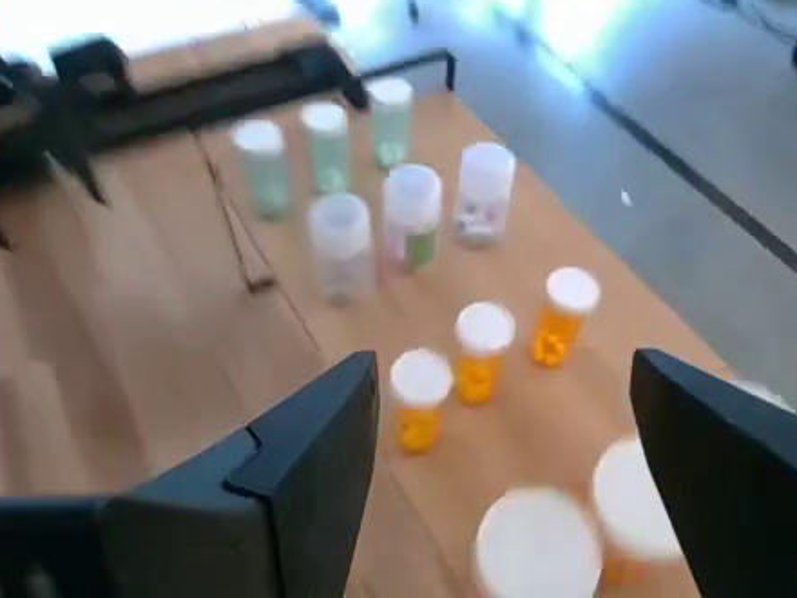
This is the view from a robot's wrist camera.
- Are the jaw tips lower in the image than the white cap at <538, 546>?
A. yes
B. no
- B
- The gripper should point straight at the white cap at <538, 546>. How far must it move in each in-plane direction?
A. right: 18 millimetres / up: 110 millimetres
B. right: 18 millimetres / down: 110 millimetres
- B
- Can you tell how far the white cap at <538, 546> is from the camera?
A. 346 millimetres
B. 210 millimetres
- B
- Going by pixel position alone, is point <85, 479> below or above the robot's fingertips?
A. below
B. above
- A
